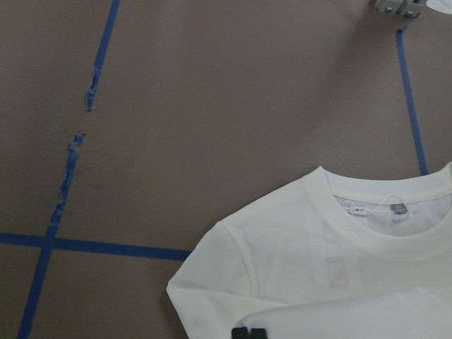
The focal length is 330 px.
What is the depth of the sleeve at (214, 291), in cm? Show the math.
Physical size: about 7.6 cm
Edge pixels: (180, 318), (246, 268)
Apparent size = sqrt((246 - 180)^2 + (318 - 268)^2) = 83 px
Depth = focal length * physical size / apparent size = 330 * 7.6 / 83 = 30.2 cm
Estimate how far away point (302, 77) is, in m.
0.422
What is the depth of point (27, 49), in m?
0.388
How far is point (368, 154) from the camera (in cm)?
38.9
